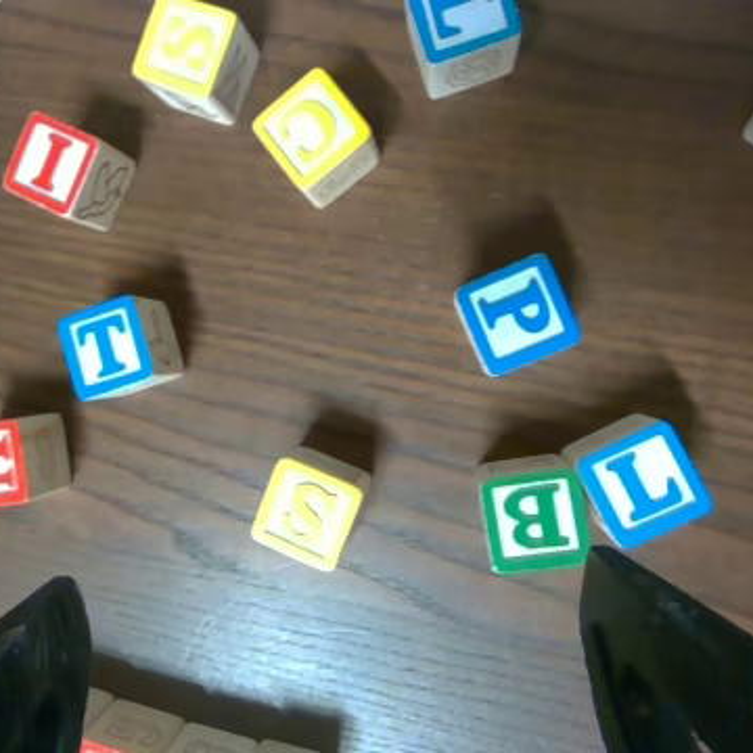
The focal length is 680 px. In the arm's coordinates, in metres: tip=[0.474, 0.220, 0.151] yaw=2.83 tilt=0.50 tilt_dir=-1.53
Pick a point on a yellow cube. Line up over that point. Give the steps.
Yellow cube: at (316, 484)
Going straight down, the gripper lands at: (393, 486)
Offset right in the image: about -0.022 m
Offset up in the image: about 0.003 m
Image right, in the arm's axes = (cos(yaw), sin(yaw)) = (cos(2.83), sin(2.83)) = (-0.952, 0.307)
Image up, in the arm's axes = (-sin(yaw), cos(yaw)) = (-0.307, -0.952)
Move = offset right * image right + offset up * image up = -0.022 * (-0.952, 0.307) + 0.003 * (-0.307, -0.952) = (0.020, -0.010) m
Goal = tip + move = (0.474, 0.220) + (0.020, -0.010) = (0.494, 0.210) m
Distance to move = sqrt(0.020^2 + (-0.010)^2) = 0.022 m
Lined up before the move (within 0.02 m)? 0.022 >= 0.02, so no
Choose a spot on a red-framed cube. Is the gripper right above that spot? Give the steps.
Red-framed cube: at (72, 174)
Going straight down, the gripper lands at: (393, 486)
Offset right in the image: about -0.109 m
Offset up in the image: about 0.109 m
Image right, in the arm's axes = (cos(yaw), sin(yaw)) = (cos(2.83), sin(2.83)) = (-0.952, 0.307)
Image up, in the arm's axes = (-sin(yaw), cos(yaw)) = (-0.307, -0.952)
Move = offset right * image right + offset up * image up = -0.109 * (-0.952, 0.307) + 0.109 * (-0.307, -0.952) = (0.070, -0.137) m
Goal = tip + move = (0.474, 0.220) + (0.070, -0.137) = (0.544, 0.083) m
Distance to move = sqrt(0.070^2 + (-0.137)^2) = 0.154 m
Lined up (within 0.02 m)? 0.154 >= 0.02, so no
